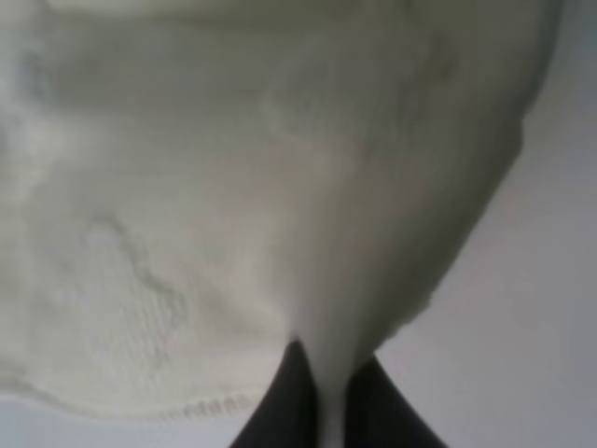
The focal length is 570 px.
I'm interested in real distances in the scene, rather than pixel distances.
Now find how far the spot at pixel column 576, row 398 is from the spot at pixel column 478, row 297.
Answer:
3.7 cm
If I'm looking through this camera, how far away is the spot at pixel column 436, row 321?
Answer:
14.3 cm
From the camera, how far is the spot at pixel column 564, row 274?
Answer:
13.5 cm
